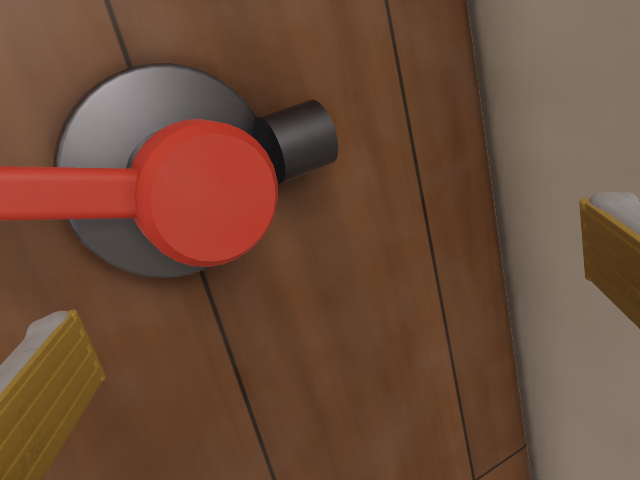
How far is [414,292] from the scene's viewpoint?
1.223 feet

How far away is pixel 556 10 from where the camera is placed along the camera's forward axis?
0.979 ft

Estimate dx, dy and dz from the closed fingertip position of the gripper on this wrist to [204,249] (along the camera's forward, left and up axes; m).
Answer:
(0.051, 0.046, 0.011)

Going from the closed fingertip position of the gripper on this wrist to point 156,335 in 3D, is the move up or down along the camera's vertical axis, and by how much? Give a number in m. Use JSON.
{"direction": "down", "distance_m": 0.033}

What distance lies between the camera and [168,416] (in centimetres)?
31.3

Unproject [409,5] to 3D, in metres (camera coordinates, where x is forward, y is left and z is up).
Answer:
(0.323, -0.049, 0.128)

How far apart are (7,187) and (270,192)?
0.297ft

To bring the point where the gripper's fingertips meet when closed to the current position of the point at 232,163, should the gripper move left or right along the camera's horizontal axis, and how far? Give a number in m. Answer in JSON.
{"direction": "left", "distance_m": 0.035}

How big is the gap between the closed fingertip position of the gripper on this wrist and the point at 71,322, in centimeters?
7.4

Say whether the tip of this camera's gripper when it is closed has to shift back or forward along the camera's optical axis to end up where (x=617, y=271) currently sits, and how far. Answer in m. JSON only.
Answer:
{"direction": "back", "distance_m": 0.025}

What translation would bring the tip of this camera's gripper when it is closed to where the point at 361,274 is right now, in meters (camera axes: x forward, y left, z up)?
(0.178, -0.022, -0.005)

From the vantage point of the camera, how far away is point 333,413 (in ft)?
1.197

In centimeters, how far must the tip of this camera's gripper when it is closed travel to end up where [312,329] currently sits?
17.5

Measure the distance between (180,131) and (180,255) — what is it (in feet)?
0.149

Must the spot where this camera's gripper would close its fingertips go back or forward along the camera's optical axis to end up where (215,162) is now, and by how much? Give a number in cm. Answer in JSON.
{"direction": "forward", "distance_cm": 4.5}

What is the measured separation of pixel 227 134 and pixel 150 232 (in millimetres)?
45

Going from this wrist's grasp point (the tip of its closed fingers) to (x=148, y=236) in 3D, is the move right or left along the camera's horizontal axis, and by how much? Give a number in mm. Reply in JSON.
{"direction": "left", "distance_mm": 65}

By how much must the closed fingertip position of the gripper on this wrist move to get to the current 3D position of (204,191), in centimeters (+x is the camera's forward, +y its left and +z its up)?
(4.6, 4.5, 3.3)

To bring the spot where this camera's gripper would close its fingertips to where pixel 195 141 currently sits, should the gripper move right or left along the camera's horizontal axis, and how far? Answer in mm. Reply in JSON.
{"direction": "left", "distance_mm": 47}

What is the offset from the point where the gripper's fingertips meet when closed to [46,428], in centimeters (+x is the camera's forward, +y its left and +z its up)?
(-2.5, 7.0, -3.2)
